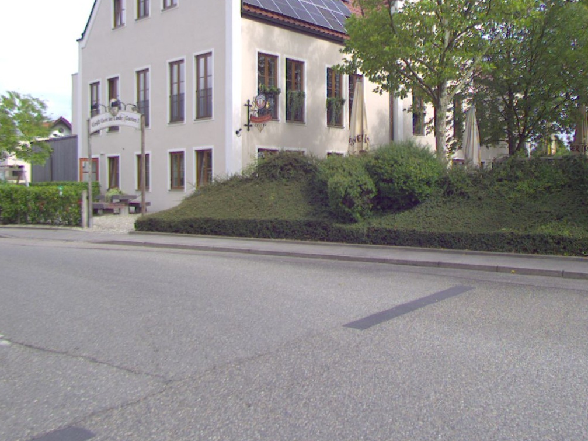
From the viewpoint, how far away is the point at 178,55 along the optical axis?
2234 cm

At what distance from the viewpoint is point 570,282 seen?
8.41m

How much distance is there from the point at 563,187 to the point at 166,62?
54.0ft

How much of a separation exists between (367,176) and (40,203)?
11060 millimetres

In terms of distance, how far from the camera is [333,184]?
12381 mm

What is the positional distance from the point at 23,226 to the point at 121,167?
27.2 ft

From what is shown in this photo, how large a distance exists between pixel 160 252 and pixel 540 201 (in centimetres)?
774

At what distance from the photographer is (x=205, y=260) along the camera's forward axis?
1058 centimetres

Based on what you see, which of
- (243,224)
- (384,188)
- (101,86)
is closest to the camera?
(384,188)

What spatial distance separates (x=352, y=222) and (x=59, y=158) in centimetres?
2539

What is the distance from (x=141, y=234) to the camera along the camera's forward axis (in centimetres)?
1499

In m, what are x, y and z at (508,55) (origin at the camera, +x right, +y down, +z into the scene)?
(7.49, -5.52, 19.76)

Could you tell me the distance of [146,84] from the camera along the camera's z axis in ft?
79.9

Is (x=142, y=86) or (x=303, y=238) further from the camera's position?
(x=142, y=86)

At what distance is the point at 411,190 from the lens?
12.1 metres

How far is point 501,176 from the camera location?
11.9 meters

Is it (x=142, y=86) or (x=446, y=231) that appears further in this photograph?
(x=142, y=86)

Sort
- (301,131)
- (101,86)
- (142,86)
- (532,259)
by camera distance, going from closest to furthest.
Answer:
(532,259) < (301,131) < (142,86) < (101,86)

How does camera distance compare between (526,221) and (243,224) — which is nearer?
(526,221)

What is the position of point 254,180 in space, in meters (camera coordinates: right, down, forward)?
(-1.02, -0.99, 14.94)

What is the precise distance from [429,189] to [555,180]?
2462mm

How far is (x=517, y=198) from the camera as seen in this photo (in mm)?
11411

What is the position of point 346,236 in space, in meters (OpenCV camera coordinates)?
(1.12, 0.32, 12.40)
